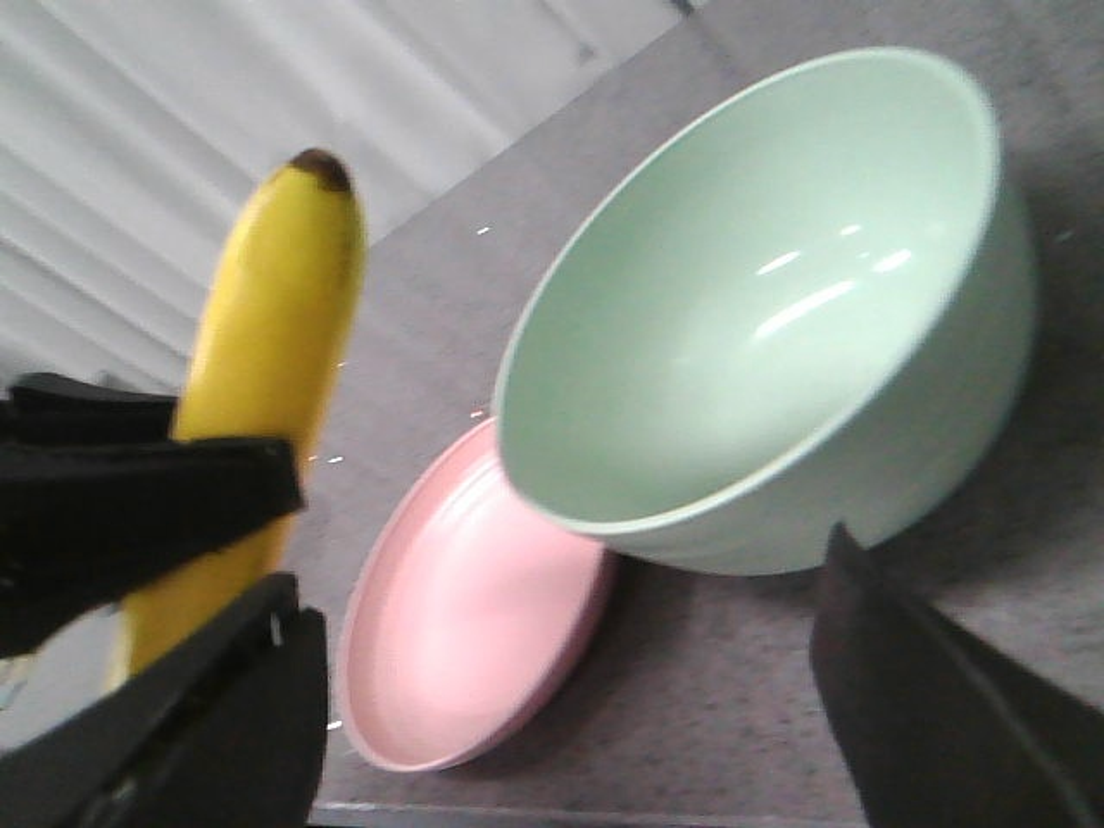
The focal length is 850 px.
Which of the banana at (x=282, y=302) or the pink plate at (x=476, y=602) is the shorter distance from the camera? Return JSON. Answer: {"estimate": "banana"}
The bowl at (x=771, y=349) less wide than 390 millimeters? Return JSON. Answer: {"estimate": true}
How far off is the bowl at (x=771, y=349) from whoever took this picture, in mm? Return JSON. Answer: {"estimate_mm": 365}
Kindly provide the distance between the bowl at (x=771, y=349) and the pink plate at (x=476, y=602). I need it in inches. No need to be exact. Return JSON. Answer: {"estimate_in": 8}
